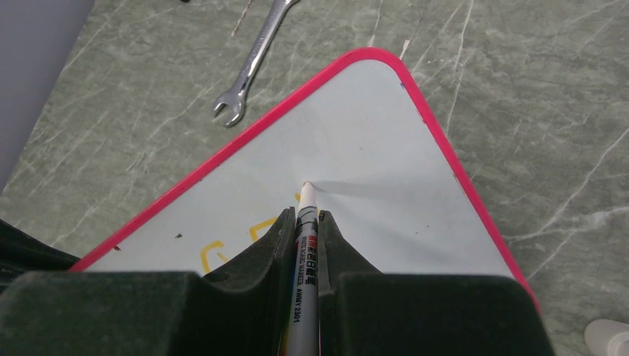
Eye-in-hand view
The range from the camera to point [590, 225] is 29 centimetres.
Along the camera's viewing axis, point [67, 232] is 46 centimetres out.
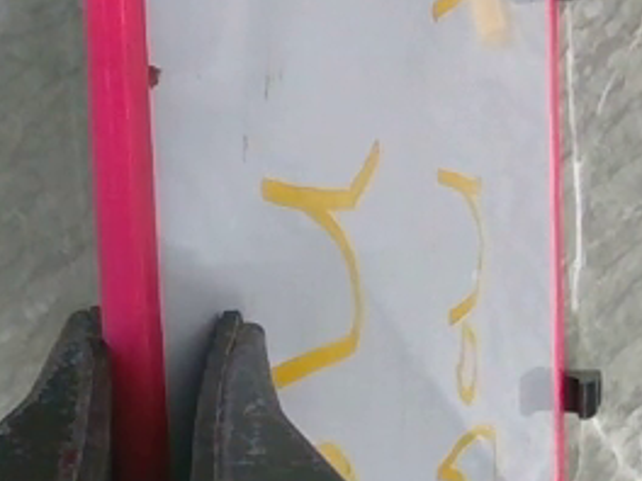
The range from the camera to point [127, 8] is 12 centimetres.
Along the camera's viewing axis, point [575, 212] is 41 centimetres out.
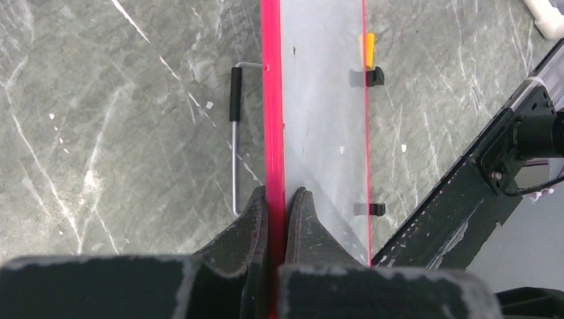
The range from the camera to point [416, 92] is 44 centimetres.
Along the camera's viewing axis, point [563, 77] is 56 centimetres out.
